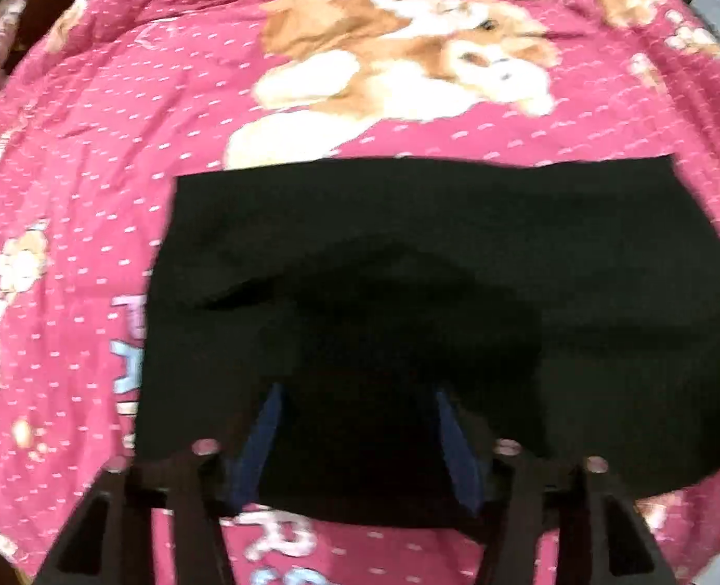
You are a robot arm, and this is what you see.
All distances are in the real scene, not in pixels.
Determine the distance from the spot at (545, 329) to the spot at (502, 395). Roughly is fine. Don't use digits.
three centimetres

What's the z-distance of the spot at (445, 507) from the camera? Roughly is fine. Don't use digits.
eleven centimetres

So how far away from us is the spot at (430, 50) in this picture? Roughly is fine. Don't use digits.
seventeen centimetres

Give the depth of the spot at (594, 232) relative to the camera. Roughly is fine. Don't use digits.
thirteen centimetres

